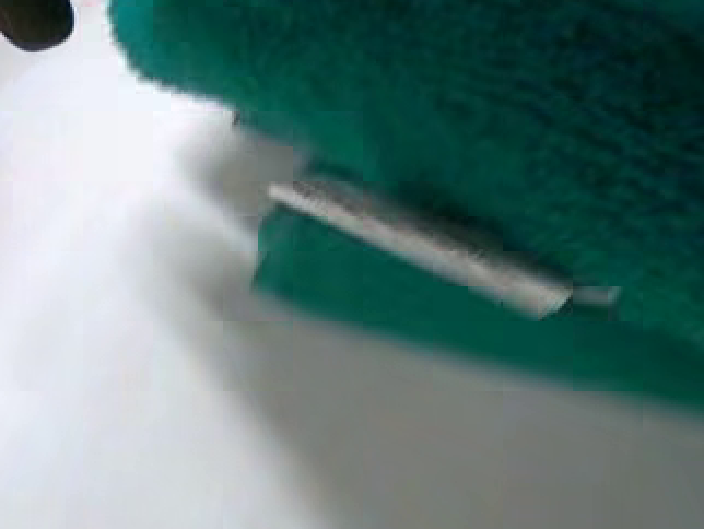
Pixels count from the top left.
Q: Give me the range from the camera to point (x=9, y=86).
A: Approximately 443 millimetres
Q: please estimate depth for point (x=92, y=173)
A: Approximately 298 millimetres
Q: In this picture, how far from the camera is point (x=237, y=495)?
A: Approximately 172 millimetres
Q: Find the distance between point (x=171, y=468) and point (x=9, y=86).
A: Approximately 324 millimetres
